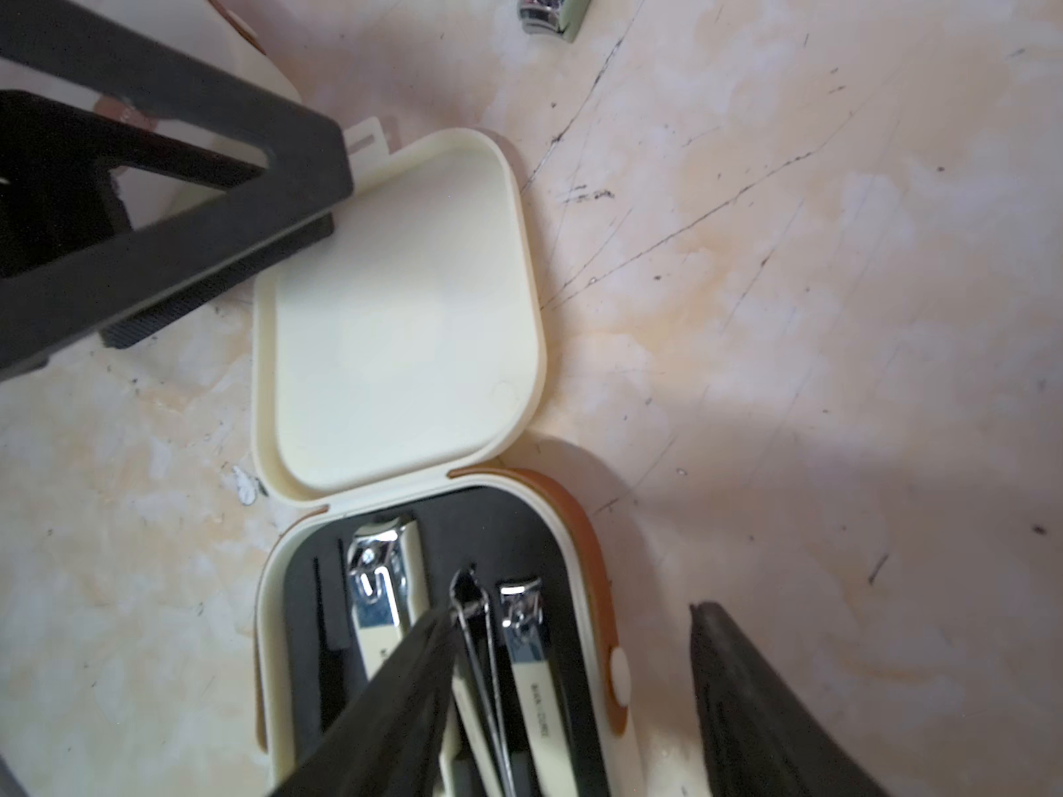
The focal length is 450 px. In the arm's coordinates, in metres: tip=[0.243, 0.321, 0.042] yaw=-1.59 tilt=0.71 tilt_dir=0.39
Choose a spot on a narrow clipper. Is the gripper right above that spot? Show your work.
Narrow clipper: pixel (529, 635)
Where the gripper would land: (591, 619)
Offset right in the picture: about -0.017 m
Offset up in the picture: about -0.005 m
Picture right, in the arm's axes = (cos(yaw), sin(yaw)) = (cos(-1.59), sin(-1.59)) = (-0.019, -1.000)
Picture up, in the arm's axes = (-sin(yaw), cos(yaw)) = (1.000, -0.019)
Move = offset right * picture right + offset up * picture up = -0.017 * (-0.019, -1.000) + (-0.005) * (1.000, -0.019) = (-0.005, 0.017) m
Goal = tip + move = (0.243, 0.321) + (-0.005, 0.017) = (0.238, 0.338) m
Length of the move = sqrt((-0.005)^2 + 0.017^2) = 0.018 m
Lined up (within 0.02 m)? 0.018 < 0.02, so yes
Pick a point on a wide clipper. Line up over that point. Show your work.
Wide clipper: pixel (383, 586)
Where the gripper would land: (591, 619)
Offset right in the picture: about -0.061 m
Offset up in the picture: about 0.004 m
Picture right, in the arm's axes = (cos(yaw), sin(yaw)) = (cos(-1.59), sin(-1.59)) = (-0.019, -1.000)
Picture up, in the arm's axes = (-sin(yaw), cos(yaw)) = (1.000, -0.019)
Move = offset right * picture right + offset up * picture up = -0.061 * (-0.019, -1.000) + 0.004 * (1.000, -0.019) = (0.005, 0.061) m
Goal = tip + move = (0.243, 0.321) + (0.005, 0.061) = (0.248, 0.382) m
Length of the move = sqrt(0.005^2 + 0.061^2) = 0.061 m
Already lined up (within 0.02 m)? 0.061 >= 0.02, so no
